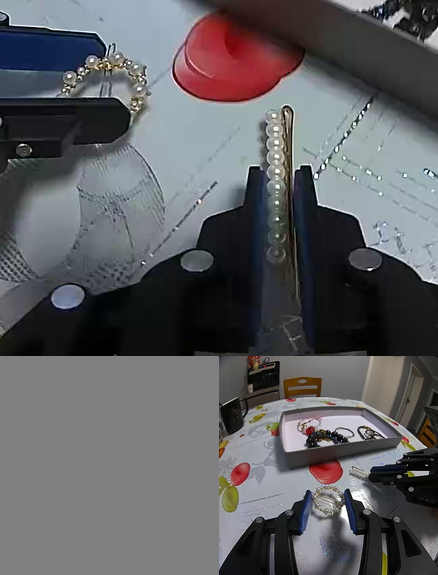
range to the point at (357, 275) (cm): 7.8
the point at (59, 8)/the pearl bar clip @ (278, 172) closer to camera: pearl bar clip @ (278, 172)
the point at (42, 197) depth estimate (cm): 15.7
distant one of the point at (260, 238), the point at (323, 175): point at (323, 175)
